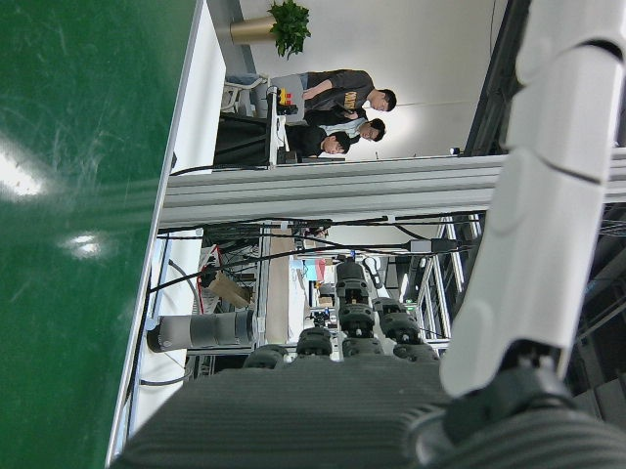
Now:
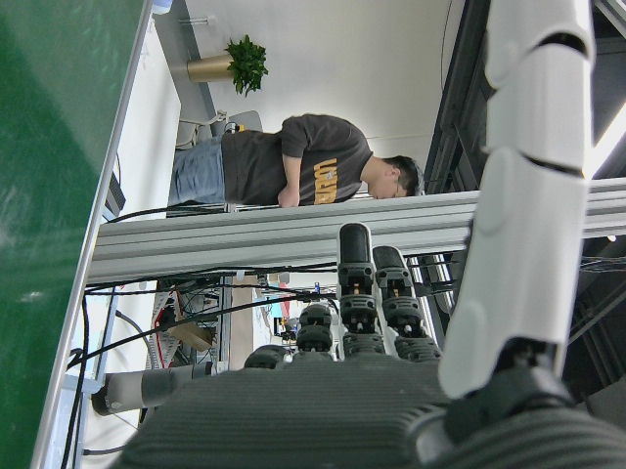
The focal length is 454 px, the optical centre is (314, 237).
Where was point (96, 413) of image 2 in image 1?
[150, 350]
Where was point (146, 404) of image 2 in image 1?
[193, 344]
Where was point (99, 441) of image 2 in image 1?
[152, 374]
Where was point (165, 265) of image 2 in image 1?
[219, 214]
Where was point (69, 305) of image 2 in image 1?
[150, 237]
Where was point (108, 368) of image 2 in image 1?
[161, 310]
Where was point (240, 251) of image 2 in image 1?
[284, 204]
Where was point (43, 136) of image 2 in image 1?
[132, 96]
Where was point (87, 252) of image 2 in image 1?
[161, 196]
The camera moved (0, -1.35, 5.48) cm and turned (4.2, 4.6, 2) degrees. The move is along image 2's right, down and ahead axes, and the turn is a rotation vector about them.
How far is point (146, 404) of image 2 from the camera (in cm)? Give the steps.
In image 1: (193, 344)
Lens distortion: small
With the camera's turn undone = (193, 344) rotated by (-4.2, -4.6, -2) degrees = (155, 388)
Shift in y = 388 − 404 = -16 px
Pixels from centre = 388 − 237 = 151 px
Depth = (focal length × move down − pixels from centre × move ahead) ÷ shift = (454 × (-1.35) − 151 × 5.48) ÷ (-16) = (-612.9 − 827.48) ÷ (-16) = -1440.38 ÷ (-16) = 90.0 cm
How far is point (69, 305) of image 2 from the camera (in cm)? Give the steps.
In image 1: (150, 237)
Lens distortion: small
With the camera's turn undone = (150, 237) rotated by (-4.2, -4.6, -2) degrees = (108, 278)
Shift in x = 108 − 69 = 39 px
Pixels from centre = 108 − 314 = -206 px
Depth = (focal length × move right − pixels from centre × move ahead) ÷ shift = (454 × 0 − (-206) × 5.48) ÷ 39 = (0 − (-1128.88)) ÷ 39 = 1128.88 ÷ 39 = 28.9 cm
